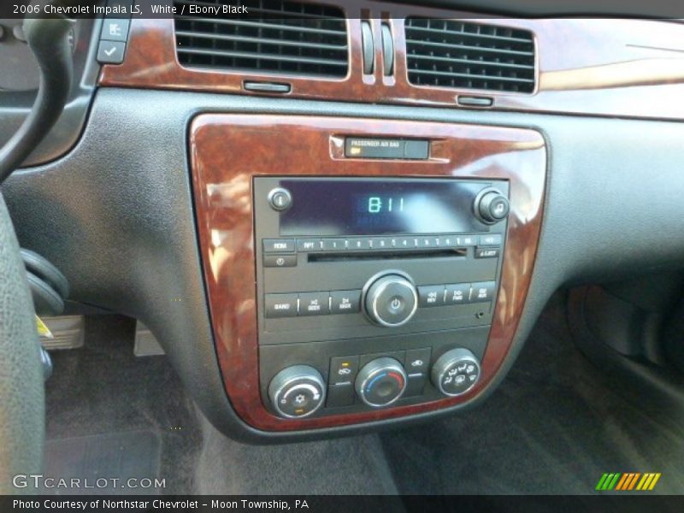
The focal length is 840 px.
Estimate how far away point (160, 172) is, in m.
0.62
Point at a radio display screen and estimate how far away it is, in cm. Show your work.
Position in the image: (380, 207)
Endpoints: (280, 214), (472, 205)
Size in the image = √((472 - 280)² + (214 - 205)²) = 192 px
Real size ≈ 15.2 cm
Depth = focal length × real size / size in the image = 840 × 15.2 / 192 = 66.5 cm
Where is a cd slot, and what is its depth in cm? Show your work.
Position in the image: (387, 255)
Endpoints: (309, 256), (466, 251)
Size in the image = √((466 - 309)² + (256 - 251)²) = 157 px
Real size ≈ 12.6 cm
Depth = focal length × real size / size in the image = 840 × 12.6 / 157 = 67.4 cm
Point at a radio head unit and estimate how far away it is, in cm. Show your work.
Position in the image: (373, 289)
Endpoints: (260, 364), (508, 195)
Size in the image = √((508 - 260)² + (364 - 195)²) = 300 px
Real size ≈ 24.3 cm
Depth = focal length × real size / size in the image = 840 × 24.3 / 300 = 68.0 cm
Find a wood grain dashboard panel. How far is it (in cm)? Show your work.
Position in the image: (326, 157)
Endpoints: (200, 250), (544, 188)
Size in the image = √((544 - 200)² + (250 - 188)²) = 350 px
Real size ≈ 27.2 cm
Depth = focal length × real size / size in the image = 840 × 27.2 / 350 = 65.3 cm
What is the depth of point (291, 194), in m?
0.64
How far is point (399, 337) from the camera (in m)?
0.70
